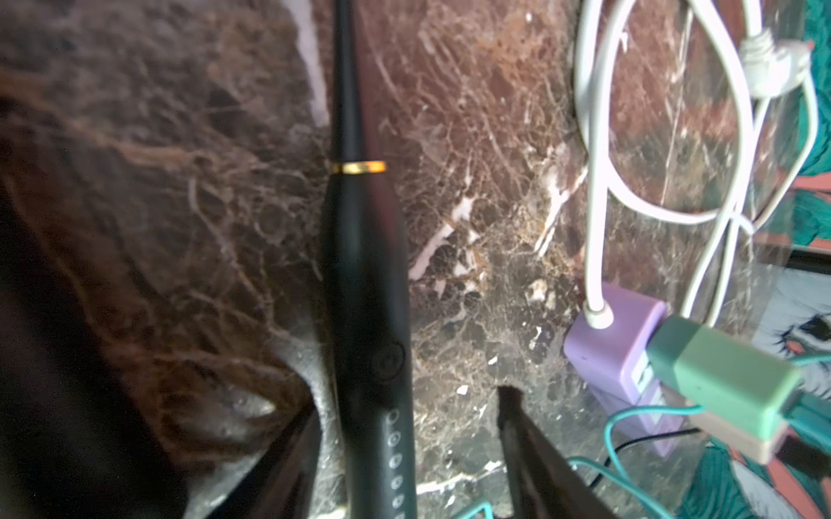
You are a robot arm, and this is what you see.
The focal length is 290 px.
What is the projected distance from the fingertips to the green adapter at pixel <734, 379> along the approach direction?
2.7cm
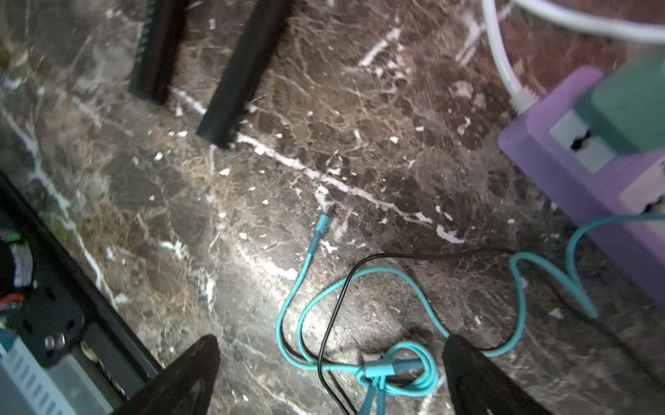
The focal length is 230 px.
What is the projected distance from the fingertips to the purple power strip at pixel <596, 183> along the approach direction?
6.6cm
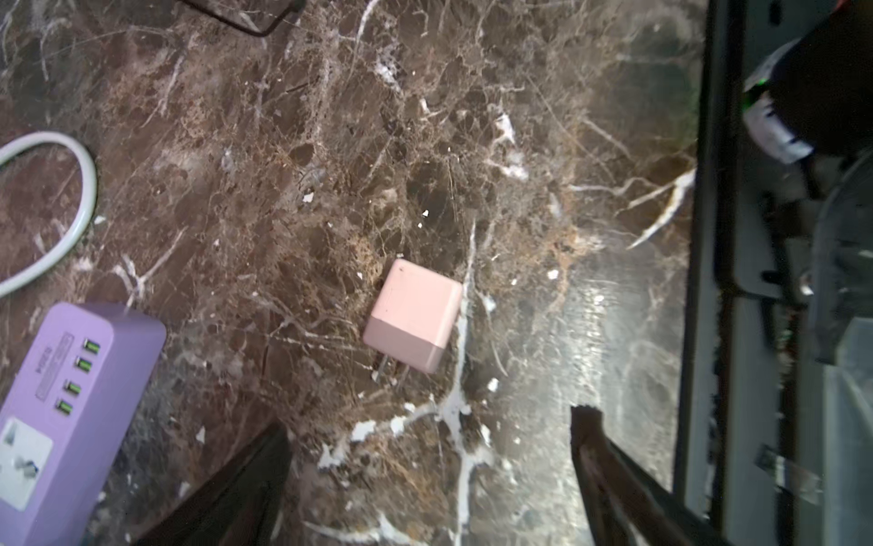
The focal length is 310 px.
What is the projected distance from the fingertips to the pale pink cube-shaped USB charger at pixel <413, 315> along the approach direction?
6.5cm
